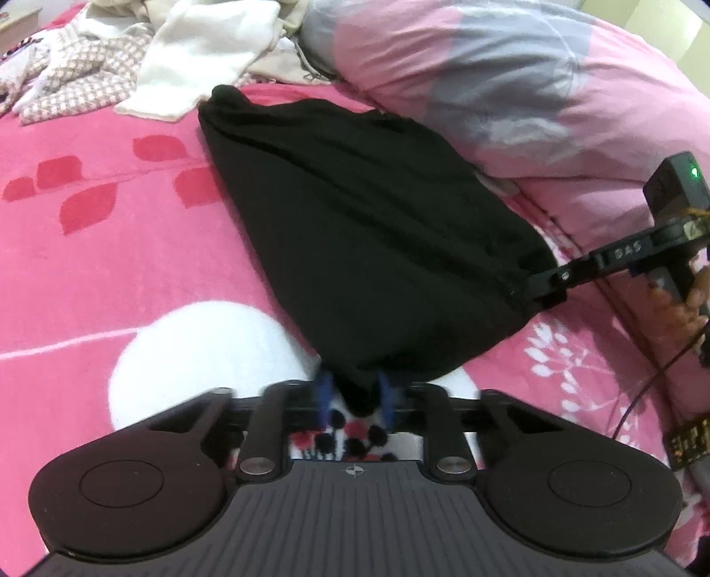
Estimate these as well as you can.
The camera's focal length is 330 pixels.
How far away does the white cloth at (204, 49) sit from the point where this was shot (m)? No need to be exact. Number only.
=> 0.28
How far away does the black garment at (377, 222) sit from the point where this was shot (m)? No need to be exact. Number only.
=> 0.19
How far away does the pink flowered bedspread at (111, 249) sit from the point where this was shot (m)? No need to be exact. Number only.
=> 0.15
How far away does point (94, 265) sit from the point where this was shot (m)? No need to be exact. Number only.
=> 0.14
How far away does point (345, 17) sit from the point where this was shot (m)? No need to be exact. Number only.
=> 0.32
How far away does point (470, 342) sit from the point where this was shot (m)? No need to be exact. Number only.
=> 0.18
